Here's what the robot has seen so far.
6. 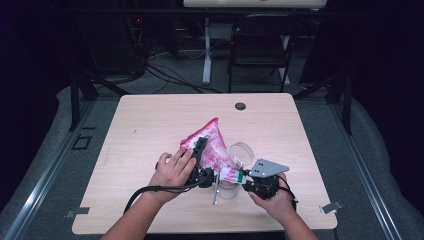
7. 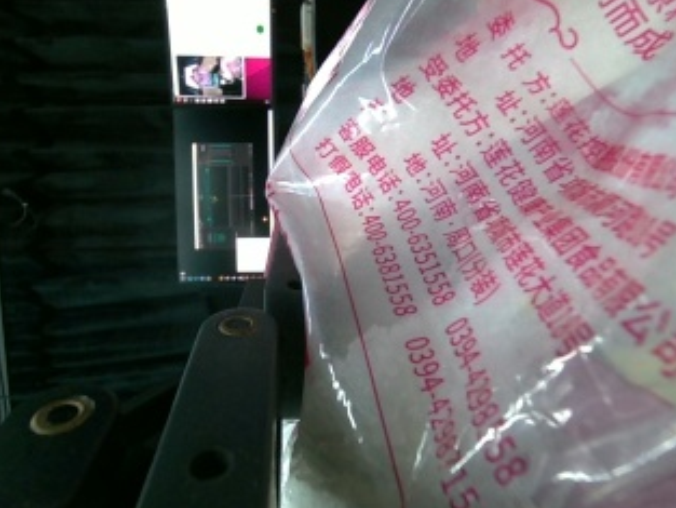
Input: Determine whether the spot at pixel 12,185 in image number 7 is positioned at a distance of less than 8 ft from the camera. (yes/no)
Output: Yes
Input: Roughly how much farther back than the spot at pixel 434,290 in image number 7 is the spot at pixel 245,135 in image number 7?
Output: About 5.6 ft
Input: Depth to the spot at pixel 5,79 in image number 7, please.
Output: About 6.2 ft
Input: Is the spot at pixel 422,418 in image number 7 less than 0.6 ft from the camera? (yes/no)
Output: Yes
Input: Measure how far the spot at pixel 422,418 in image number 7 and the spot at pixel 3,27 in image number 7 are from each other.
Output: About 8.0 ft
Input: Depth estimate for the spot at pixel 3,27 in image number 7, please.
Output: About 6.1 ft
